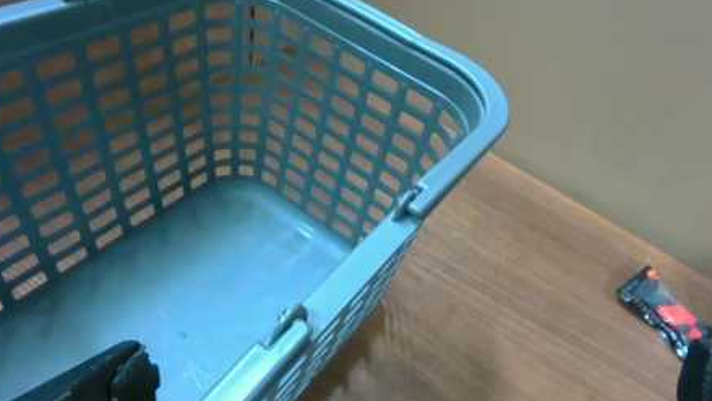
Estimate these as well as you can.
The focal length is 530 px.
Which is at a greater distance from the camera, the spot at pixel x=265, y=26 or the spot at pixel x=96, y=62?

The spot at pixel x=265, y=26.

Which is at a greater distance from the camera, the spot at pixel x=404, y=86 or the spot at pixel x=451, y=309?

The spot at pixel x=451, y=309.

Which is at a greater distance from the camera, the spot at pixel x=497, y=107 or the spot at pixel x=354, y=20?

The spot at pixel x=354, y=20.

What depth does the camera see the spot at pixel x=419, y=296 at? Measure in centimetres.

Around 58.9 cm.

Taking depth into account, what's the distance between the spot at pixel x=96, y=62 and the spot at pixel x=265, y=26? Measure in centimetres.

Around 14.4 cm.

